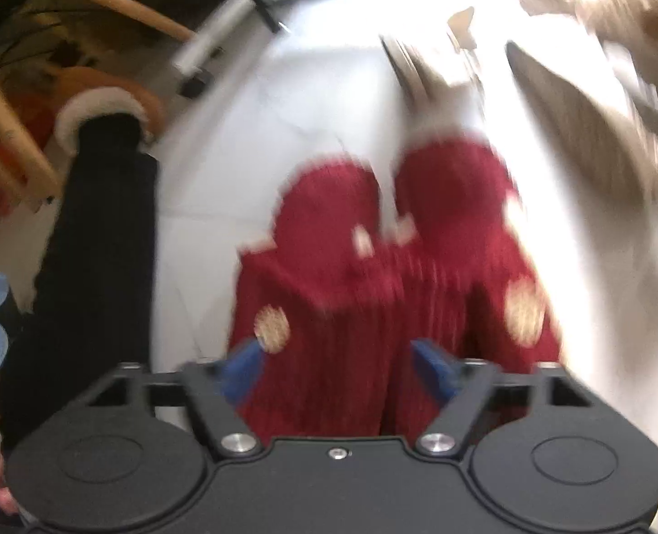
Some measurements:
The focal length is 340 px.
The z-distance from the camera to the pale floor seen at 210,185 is 0.387 metres.
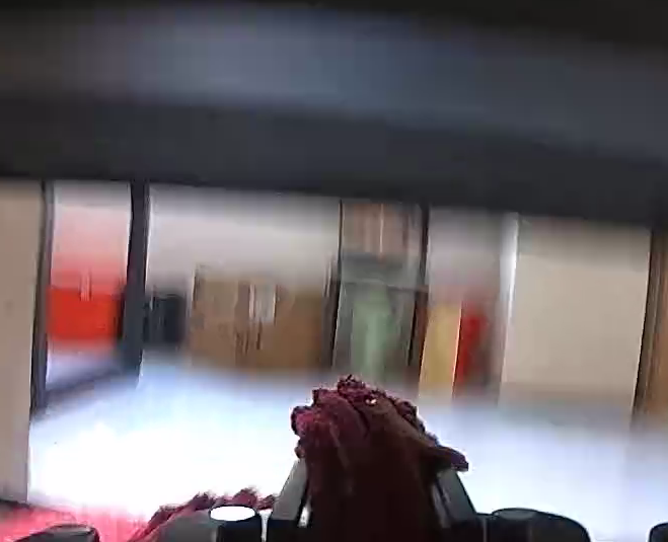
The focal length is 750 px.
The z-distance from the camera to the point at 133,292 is 2.472 metres.
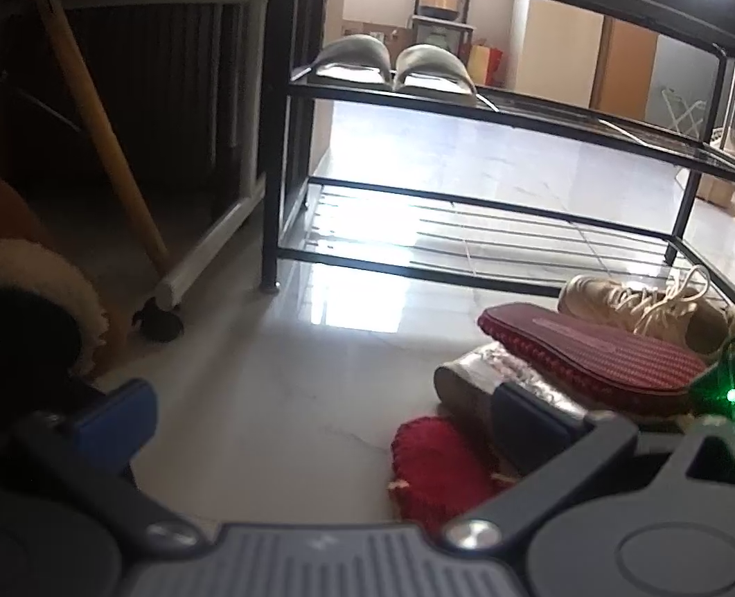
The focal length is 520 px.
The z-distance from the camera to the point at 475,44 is 2.873 metres.
